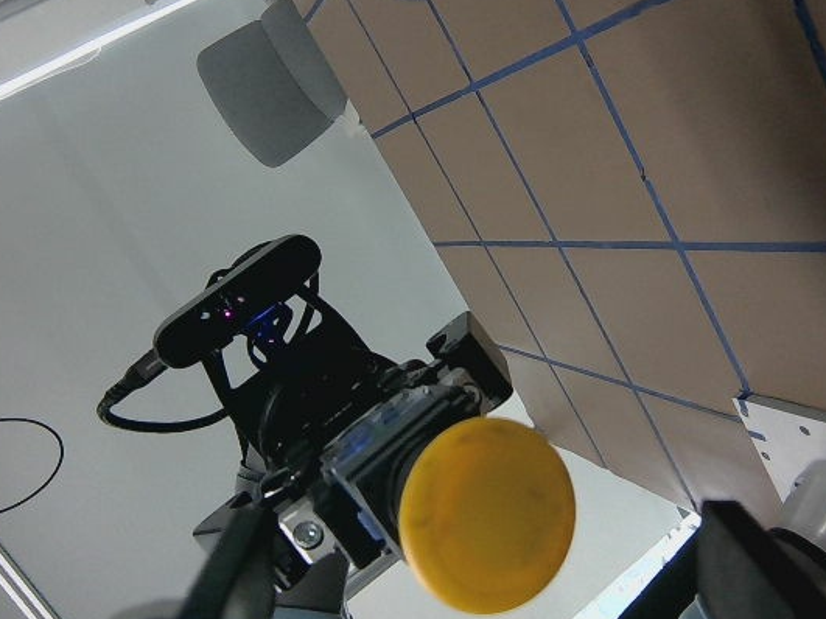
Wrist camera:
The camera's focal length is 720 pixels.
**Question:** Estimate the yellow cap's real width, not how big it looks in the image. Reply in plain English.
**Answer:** Edge to edge, the yellow cap spans 3.8 cm.

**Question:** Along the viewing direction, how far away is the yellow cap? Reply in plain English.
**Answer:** The yellow cap has a depth from the camera of 15.6 cm.

